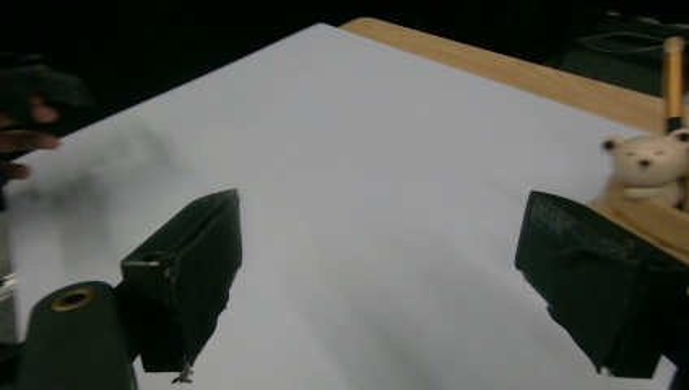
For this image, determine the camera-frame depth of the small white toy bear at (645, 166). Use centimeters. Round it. around 17 cm
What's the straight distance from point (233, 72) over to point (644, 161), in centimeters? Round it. around 51 cm
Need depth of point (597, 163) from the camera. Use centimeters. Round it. around 30 cm
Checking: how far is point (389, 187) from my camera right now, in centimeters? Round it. around 32 cm
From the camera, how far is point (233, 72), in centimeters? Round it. around 53 cm
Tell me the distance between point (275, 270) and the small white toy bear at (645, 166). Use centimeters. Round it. around 24 cm
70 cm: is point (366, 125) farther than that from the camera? no
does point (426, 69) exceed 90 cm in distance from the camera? no
